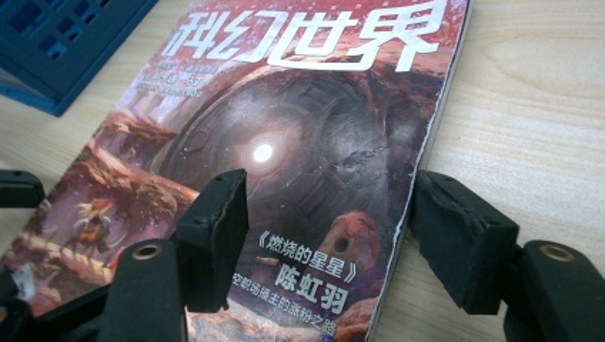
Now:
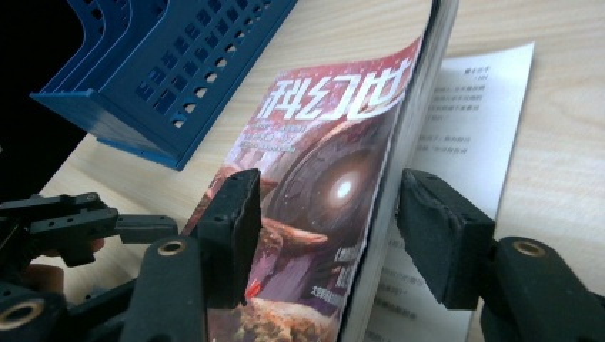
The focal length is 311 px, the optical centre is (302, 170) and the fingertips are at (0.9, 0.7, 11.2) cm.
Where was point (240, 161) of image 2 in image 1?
[134, 107]
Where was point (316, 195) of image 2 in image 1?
[223, 152]
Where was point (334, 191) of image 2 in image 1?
[248, 152]
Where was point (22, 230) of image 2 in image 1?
out of view
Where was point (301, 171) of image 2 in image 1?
[207, 121]
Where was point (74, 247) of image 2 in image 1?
out of view
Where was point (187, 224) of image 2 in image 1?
[59, 183]
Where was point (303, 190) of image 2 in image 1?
[207, 143]
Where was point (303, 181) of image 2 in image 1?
[208, 133]
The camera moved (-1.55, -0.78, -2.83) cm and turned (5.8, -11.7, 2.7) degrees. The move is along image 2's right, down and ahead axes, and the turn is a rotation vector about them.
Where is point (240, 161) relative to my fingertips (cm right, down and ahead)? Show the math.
Match in image 1: (134, 107)
Lens distortion: small
Corrected for the turn = (134, 107) rotated by (-5.8, 11.7, -2.7) degrees = (209, 149)
Disparity in x = 209 - 240 = -31 px
Pixels from centre = 209 - 302 = -93 px
Depth = (focal length * move right - pixels from centre * move ahead) / disparity = (311 * (-1.55) - (-93) * (-2.83)) / (-31) = (-482.05 - 263.19) / (-31) = -745.24 / (-31) = 24.0 cm
Right of the camera = (x - centre x) * depth / focal length = (240 - 302) * 24.0 / 311 = -4.8 cm
Down from the camera = (y - centre y) * depth / focal length = (161 - 170) * 24.0 / 311 = -0.7 cm
Offset = (right, down, depth) - fingertips = (-4.8, -0.7, 24.0) - (0.9, 0.7, 11.2) = (-5.7, -1.4, 12.8) cm
Between the fingers? no
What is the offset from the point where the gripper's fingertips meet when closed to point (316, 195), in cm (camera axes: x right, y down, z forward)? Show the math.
Match in image 1: (223, 152)
Lens distortion: small
Corrected for the turn = (223, 152) rotated by (-5.8, 11.7, -2.7) degrees = (288, 186)
Disparity in x = 288 - 316 = -28 px
Pixels from centre = 288 - 302 = -14 px
Depth = (focal length * move right - pixels from centre * move ahead) / disparity = (311 * (-1.55) - (-14) * (-2.83)) / (-28) = (-482.05 - 39.62) / (-28) = -521.67 / (-28) = 18.6 cm
Right of the camera = (x - centre x) * depth / focal length = (316 - 302) * 18.6 / 311 = 0.8 cm
Down from the camera = (y - centre y) * depth / focal length = (195 - 170) * 18.6 / 311 = 1.5 cm
Offset = (right, down, depth) - fingertips = (0.8, 1.5, 18.6) - (0.9, 0.7, 11.2) = (-0.1, 0.8, 7.4) cm
Between the fingers? no
